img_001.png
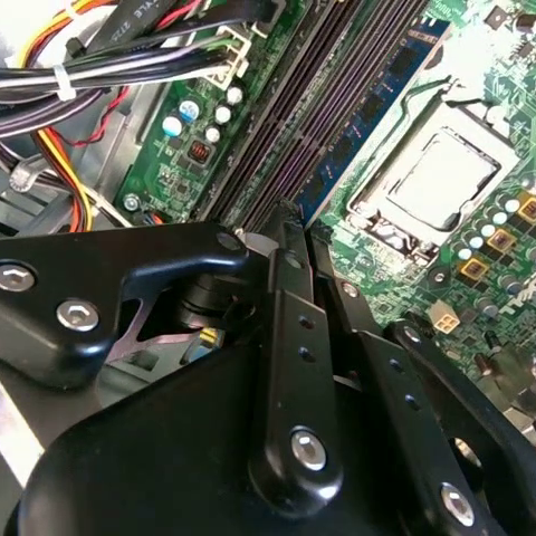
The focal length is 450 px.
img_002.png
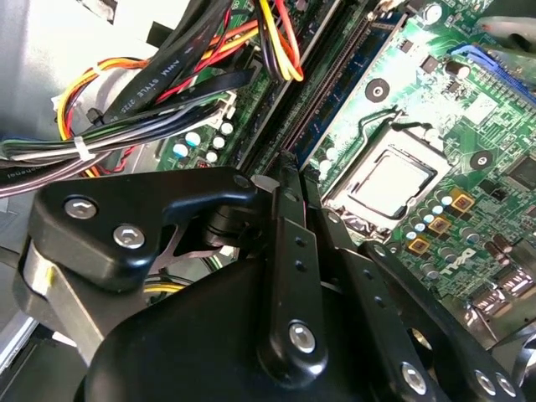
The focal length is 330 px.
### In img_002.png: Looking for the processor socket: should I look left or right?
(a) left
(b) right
(b)

